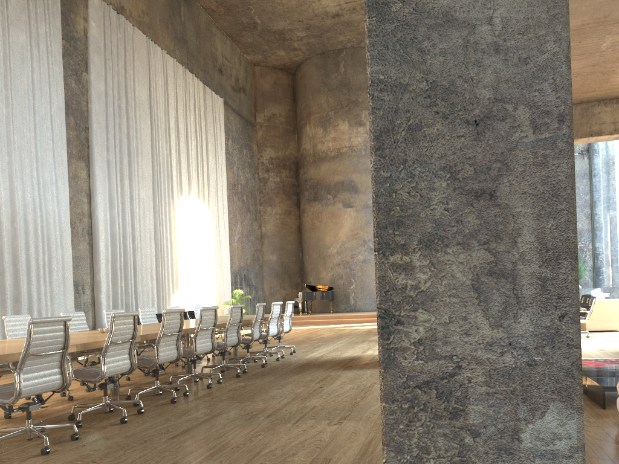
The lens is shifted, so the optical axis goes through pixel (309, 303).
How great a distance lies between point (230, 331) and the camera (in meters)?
7.61

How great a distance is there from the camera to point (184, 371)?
8.31 meters

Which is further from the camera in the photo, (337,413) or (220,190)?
(220,190)

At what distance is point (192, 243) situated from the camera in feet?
56.6

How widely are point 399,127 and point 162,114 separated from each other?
16.1 m

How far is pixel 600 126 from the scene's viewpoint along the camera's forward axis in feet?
26.3

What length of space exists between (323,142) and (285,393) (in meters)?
18.7

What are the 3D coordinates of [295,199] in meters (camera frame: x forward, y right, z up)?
(24.89, -0.64, 4.88)

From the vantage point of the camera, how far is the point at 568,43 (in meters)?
1.16

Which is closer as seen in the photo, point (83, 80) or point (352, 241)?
point (83, 80)

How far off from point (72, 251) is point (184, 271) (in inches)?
191

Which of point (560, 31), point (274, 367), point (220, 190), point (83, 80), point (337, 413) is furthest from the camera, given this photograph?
point (220, 190)

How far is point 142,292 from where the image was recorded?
14.4 meters

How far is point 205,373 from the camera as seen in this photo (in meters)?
6.90

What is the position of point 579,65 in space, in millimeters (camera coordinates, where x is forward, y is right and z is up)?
(6680, 3394, 2997)

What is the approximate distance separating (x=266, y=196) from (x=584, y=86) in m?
17.7

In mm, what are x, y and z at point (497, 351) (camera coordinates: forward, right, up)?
(1206, 427, -109)

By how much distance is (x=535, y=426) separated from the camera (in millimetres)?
1188

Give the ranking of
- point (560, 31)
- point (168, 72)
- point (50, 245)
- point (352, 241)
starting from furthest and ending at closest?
point (352, 241) → point (168, 72) → point (50, 245) → point (560, 31)

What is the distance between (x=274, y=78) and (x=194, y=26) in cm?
634

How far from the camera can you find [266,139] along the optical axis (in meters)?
24.0

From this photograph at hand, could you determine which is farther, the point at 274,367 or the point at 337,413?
the point at 274,367

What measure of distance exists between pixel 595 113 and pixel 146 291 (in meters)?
11.3
